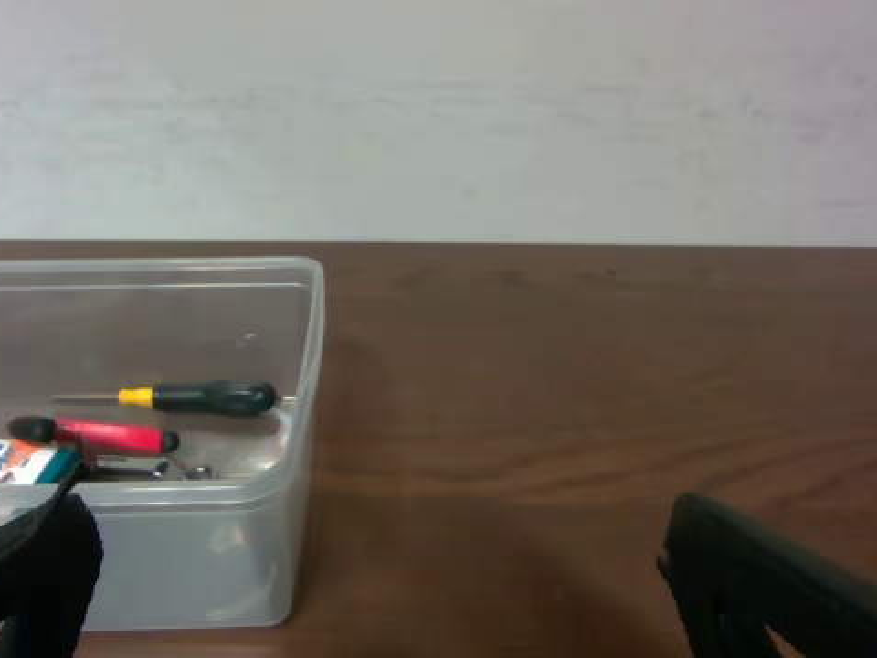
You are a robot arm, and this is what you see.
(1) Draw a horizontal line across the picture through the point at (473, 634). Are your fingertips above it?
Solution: Yes.
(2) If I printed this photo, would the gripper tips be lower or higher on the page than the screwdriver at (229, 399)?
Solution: The gripper tips are lower in the photo.
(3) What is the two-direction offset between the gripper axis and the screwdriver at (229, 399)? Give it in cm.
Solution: It's 9.3 cm to the left and 12.3 cm down.
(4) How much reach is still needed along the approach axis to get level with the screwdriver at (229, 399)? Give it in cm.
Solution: Still 24.5 cm.
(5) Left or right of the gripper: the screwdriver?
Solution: That's left.
